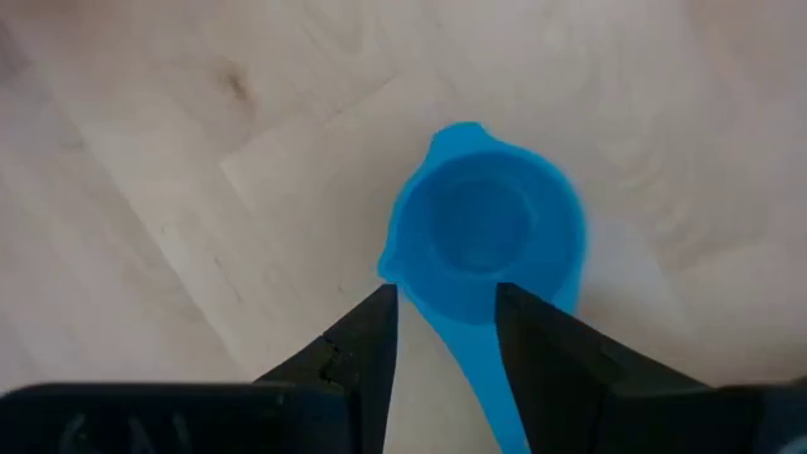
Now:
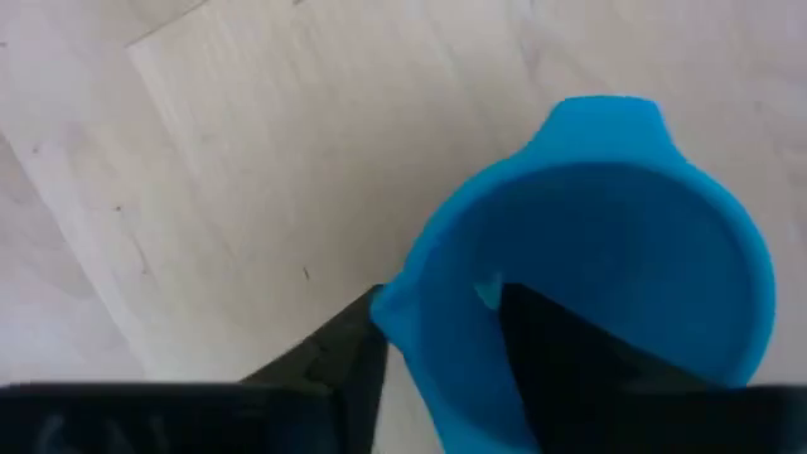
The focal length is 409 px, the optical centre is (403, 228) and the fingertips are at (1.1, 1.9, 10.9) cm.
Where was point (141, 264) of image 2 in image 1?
[234, 294]
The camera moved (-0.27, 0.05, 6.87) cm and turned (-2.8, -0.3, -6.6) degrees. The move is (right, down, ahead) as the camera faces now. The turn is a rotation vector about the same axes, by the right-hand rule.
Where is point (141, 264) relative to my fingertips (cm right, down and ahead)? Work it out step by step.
Same point in image 1: (234, 294)
Lens distortion: small
With the camera's turn undone = (234, 294) rotated by (2.8, 0.3, 6.6) degrees = (232, 254)
Disparity in x = 232 - 141 = 91 px
Pixels from centre = 232 - 403 = -171 px
Depth = (focal length * move right - pixels from centre * move ahead) / disparity = (409 * (-0.27) - (-171) * 6.87) / 91 = (-110.43 - (-1174.77)) / 91 = 1064.34 / 91 = 11.7 cm
Right of the camera = (x - centre x) * depth / focal length = (141 - 403) * 11.7 / 409 = -7.5 cm
Down from the camera = (y - centre y) * depth / focal length = (264 - 228) * 11.7 / 409 = 1.0 cm
Offset = (right, down, depth) - fingertips = (-7.5, 1.0, 11.7) - (1.1, 1.9, 10.9) = (-8.6, -0.9, 0.8) cm
Between the fingers? no
